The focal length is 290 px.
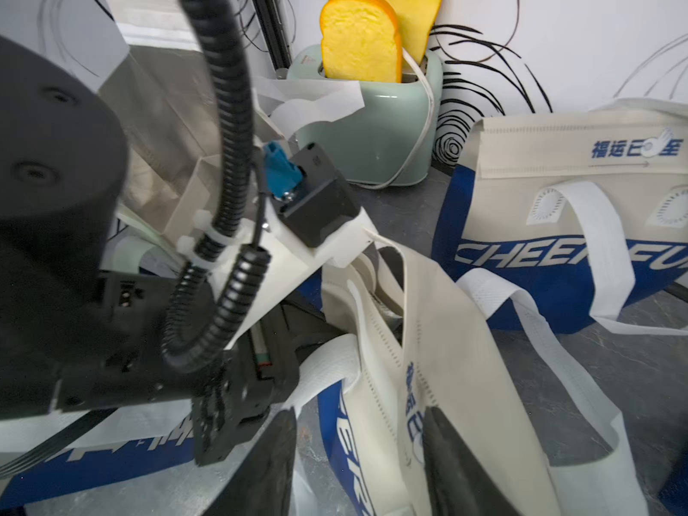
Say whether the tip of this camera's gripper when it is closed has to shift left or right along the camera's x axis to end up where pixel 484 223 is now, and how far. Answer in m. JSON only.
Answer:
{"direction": "right", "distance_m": 0.100}

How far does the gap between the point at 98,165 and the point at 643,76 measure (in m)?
0.464

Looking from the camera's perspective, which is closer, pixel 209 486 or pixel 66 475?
pixel 66 475

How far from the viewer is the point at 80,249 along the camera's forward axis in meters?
0.074

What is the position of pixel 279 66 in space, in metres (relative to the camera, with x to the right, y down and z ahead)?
(-0.146, -0.408, 0.665)

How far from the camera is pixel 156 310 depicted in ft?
0.423

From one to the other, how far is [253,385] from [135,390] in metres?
0.049

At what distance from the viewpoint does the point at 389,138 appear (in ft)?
1.352

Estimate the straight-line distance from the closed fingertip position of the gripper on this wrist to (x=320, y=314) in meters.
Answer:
0.108

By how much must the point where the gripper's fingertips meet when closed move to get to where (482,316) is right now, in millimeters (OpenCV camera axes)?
(65, -22, 48)

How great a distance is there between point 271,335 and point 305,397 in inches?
1.70

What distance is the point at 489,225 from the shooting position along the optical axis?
211mm

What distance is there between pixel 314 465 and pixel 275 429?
0.308 metres

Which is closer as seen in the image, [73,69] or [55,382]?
[55,382]

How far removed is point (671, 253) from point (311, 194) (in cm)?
28.8

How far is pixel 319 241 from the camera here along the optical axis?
0.130 metres

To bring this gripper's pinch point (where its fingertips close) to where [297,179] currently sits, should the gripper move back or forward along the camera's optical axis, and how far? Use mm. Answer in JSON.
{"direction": "forward", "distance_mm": 23}

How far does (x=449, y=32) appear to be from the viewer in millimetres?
398

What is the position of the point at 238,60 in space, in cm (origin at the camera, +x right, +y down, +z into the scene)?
(-2.4, -4.3, 6.8)

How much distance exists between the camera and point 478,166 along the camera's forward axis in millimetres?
181

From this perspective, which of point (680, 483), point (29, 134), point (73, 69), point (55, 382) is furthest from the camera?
point (73, 69)

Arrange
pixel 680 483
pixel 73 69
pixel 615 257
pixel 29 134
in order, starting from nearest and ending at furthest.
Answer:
pixel 29 134
pixel 615 257
pixel 680 483
pixel 73 69

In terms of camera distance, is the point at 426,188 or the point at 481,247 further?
the point at 426,188

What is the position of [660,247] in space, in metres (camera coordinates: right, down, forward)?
(0.247, -0.008, 0.211)

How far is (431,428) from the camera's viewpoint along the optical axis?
0.272 ft

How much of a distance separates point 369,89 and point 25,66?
36.0 centimetres

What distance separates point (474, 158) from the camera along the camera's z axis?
18.6 centimetres
